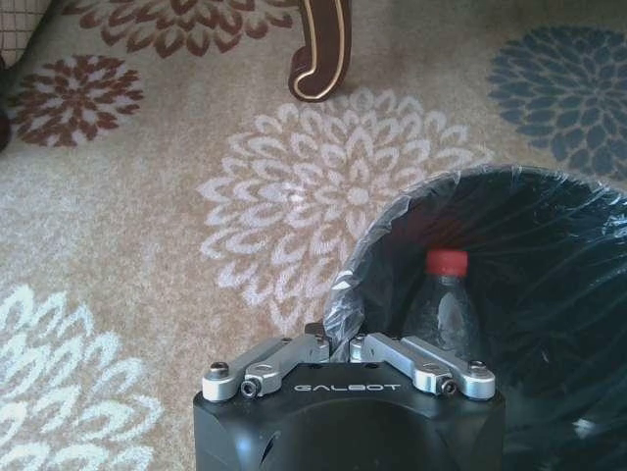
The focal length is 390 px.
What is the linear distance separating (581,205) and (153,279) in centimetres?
46.4

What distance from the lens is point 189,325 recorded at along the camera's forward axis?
0.47 meters

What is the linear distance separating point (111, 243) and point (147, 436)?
253 millimetres

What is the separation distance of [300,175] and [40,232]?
372mm

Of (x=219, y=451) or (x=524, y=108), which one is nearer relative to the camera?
(x=219, y=451)

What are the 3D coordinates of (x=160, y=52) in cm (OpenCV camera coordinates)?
(-28.5, -34.6, 70.5)

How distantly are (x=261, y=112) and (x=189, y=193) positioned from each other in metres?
0.19

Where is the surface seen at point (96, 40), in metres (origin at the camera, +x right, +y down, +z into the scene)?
(-0.410, -0.375, 0.717)

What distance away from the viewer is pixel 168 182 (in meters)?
0.57

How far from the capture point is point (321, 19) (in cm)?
52.3

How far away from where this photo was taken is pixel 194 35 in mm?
726

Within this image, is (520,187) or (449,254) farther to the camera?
(449,254)

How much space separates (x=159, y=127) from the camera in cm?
62.1

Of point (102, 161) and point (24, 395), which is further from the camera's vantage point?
point (102, 161)

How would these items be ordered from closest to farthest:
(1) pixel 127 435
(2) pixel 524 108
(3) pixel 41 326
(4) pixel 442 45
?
(1) pixel 127 435 → (3) pixel 41 326 → (2) pixel 524 108 → (4) pixel 442 45

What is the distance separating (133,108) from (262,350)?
619 mm

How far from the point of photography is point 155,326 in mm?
472

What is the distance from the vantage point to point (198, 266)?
509 millimetres

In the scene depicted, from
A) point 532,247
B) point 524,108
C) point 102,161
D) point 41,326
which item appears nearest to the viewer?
point 532,247

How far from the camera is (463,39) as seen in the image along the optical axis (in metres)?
0.73

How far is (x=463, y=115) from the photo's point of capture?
0.64 metres

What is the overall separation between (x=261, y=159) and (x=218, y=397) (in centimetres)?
50.2

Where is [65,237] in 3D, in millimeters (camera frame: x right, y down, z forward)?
(-344, -4, 527)
